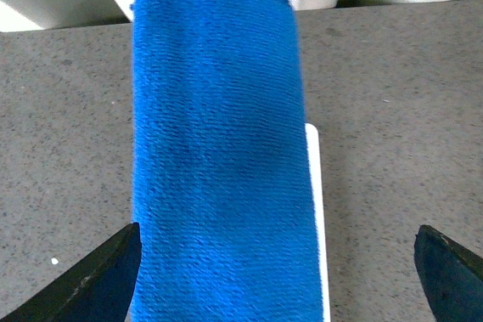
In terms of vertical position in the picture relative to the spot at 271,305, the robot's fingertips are further up.
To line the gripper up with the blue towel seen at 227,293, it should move 1.6 cm to the left and 6.1 cm down.
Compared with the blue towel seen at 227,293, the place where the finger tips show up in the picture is higher.
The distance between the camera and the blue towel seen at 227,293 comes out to 15.7 cm.
